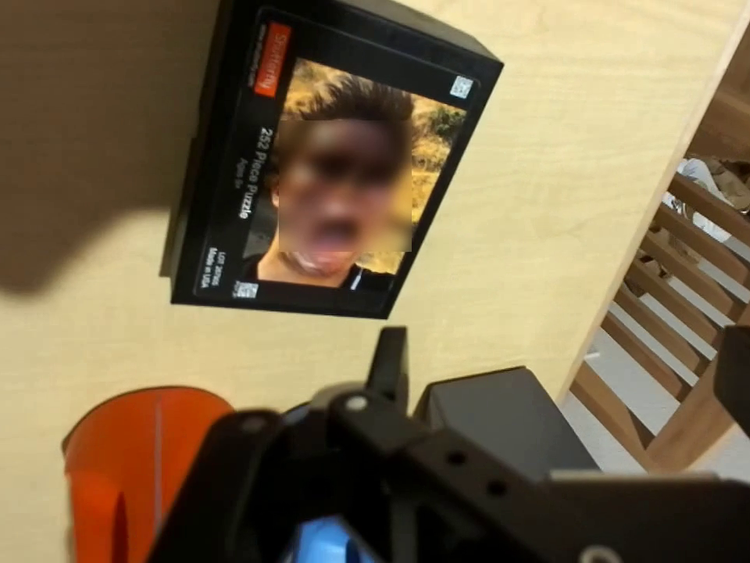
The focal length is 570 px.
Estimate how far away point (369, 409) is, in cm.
11.3
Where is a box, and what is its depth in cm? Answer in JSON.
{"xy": [350, 84], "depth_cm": 30.4}
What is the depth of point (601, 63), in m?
0.410
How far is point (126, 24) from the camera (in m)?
0.289
